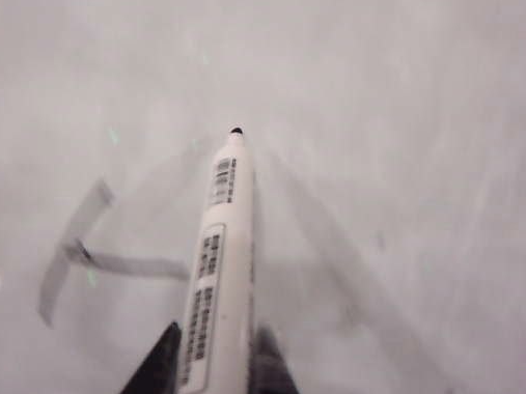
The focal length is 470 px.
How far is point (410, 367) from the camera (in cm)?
19.5
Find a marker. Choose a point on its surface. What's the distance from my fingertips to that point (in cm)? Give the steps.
Where the fingertips would meet: at (215, 337), depth ≈ 9.6 cm
Marker: at (217, 331), depth ≈ 8.9 cm
Forward = object depth − fingertip depth = 8.9 − 9.6 = -0.7 cm
Right of the fingertips ≈ 0.1 cm
Down from the fingertips ≈ -0.4 cm
Total distance = √(forward² + right² + down²) = √((-0.7)² + 0.1² + (-0.4)²) = 0.8 cm
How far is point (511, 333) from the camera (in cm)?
18.3
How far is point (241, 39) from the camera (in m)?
0.19
